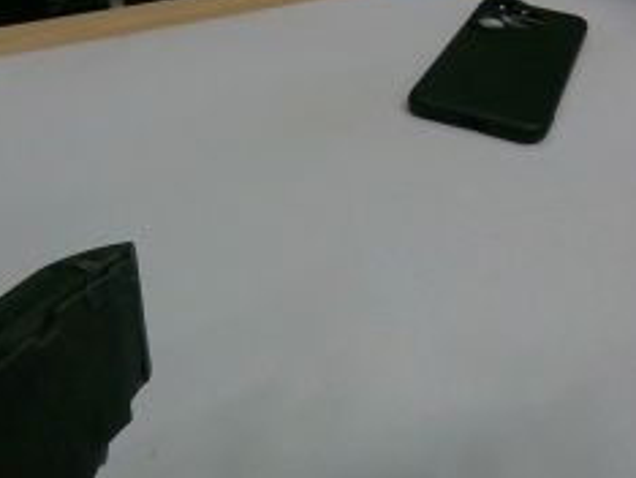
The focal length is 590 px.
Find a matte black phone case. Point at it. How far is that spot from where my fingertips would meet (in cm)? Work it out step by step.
Where the fingertips would meet: pixel (431, 287), depth ≈ 11.4 cm
Matte black phone case: pixel (490, 88), depth ≈ 33.1 cm
Ahead = object depth - fingertip depth = 33.1 - 11.4 = 21.7 cm
Right of the fingertips ≈ 5.2 cm
Down from the fingertips ≈ -9.7 cm
Total distance = sqrt(ahead^2 + right^2 + down^2) = sqrt(21.7^2 + 5.2^2 + (-9.7)^2) = 24.3 cm
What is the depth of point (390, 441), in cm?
18.5
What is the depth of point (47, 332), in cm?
6.7
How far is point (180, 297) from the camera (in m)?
0.223
